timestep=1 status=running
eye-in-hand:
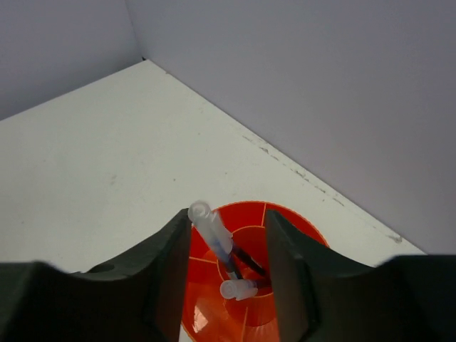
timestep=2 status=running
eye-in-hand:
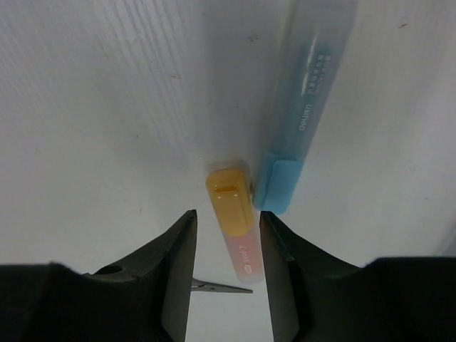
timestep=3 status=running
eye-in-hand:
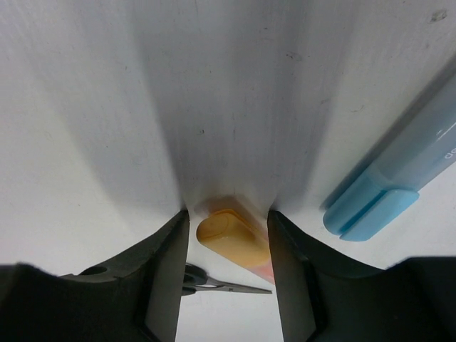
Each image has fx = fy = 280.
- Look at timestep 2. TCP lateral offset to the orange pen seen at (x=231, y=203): right by 0.002m
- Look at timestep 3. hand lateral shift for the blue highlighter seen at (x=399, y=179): right by 0.067m
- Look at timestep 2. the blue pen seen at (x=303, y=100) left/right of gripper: right
